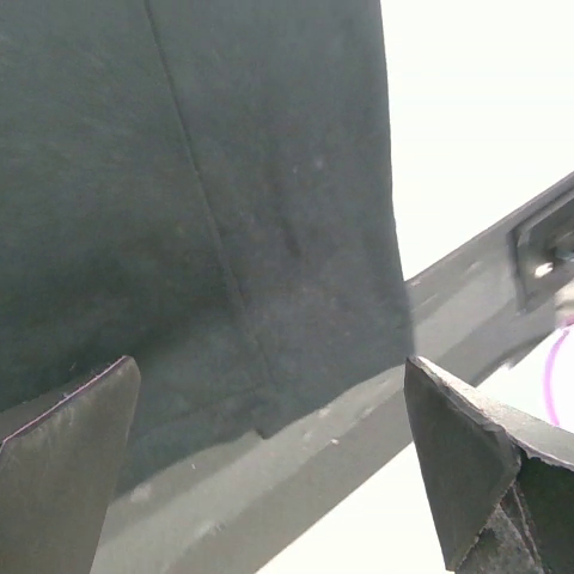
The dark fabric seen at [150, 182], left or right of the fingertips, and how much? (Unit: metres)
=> 0.046 metres left, more or less.
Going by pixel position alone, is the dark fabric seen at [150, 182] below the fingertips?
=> No.
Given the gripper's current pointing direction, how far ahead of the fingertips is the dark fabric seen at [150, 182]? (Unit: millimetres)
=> About 68 millimetres along the axis.
